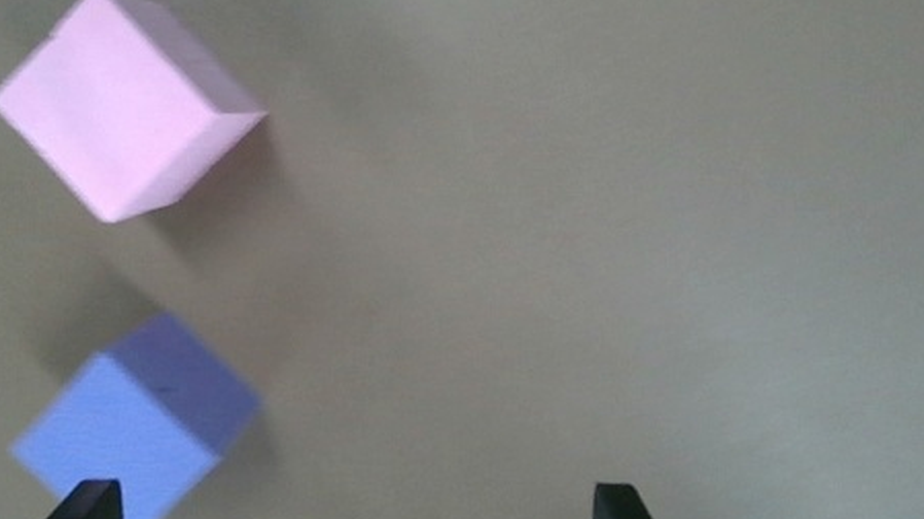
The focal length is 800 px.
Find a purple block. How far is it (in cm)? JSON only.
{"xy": [151, 412], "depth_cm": 30.2}
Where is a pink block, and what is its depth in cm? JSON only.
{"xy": [120, 99], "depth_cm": 28.4}
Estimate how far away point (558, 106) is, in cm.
32.6
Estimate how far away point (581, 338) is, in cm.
33.9
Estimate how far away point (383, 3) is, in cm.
32.8
